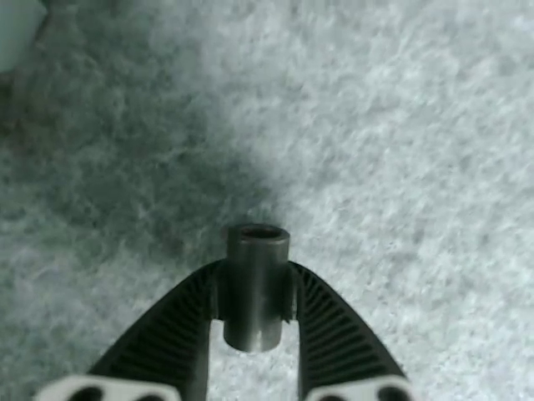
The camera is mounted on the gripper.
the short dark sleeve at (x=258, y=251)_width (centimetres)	2
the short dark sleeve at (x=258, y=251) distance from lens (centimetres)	10
